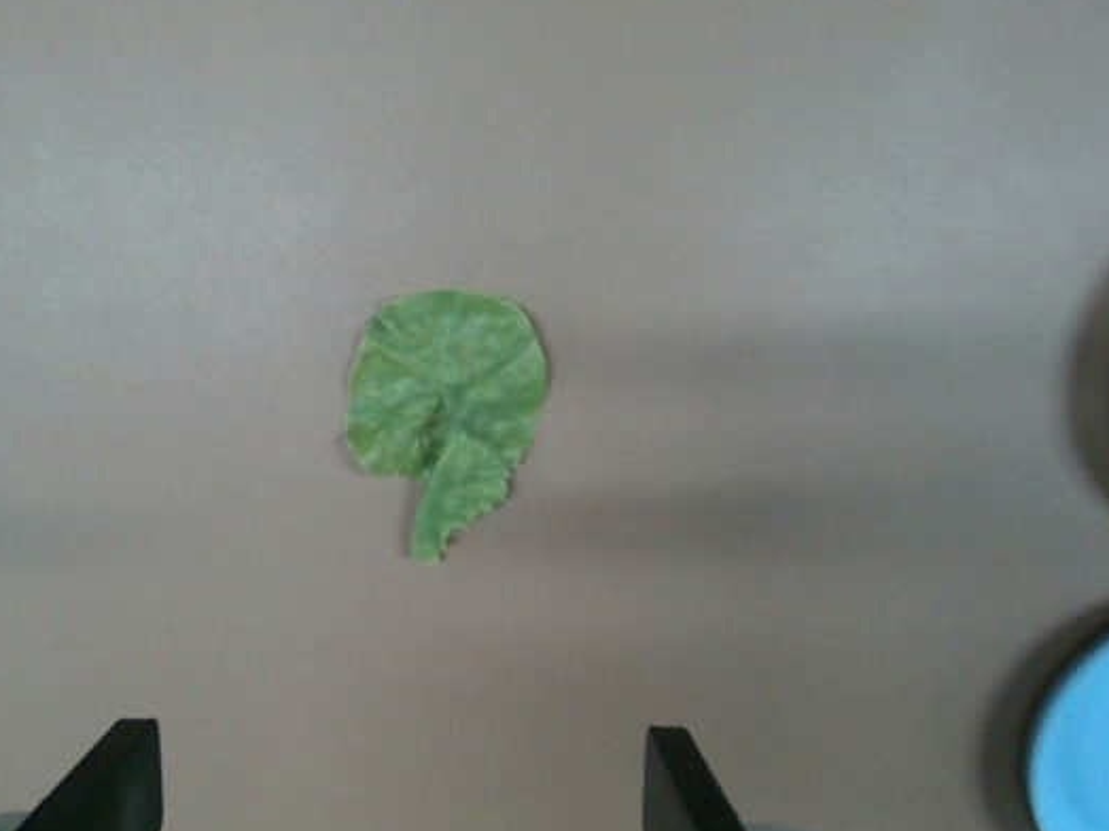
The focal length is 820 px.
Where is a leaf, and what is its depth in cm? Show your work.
Location: (452, 372)
Edges: (349, 392), (524, 450)
Apparent span = √((524 − 349)² + (450 − 392)²) = 184 px
Physical span ≈ 10.0 cm
Distance = focal length × physical span / apparent span = 820 × 10.0 / 184 = 44.6 cm
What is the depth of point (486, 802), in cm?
49.5
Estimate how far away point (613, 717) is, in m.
0.48
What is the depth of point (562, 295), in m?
0.44
